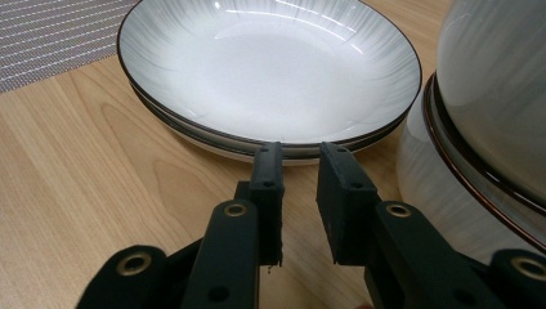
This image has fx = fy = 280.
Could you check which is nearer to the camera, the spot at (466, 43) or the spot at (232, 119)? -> the spot at (466, 43)
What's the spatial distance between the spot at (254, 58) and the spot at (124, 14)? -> 135 mm
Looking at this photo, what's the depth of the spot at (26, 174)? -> 139 mm
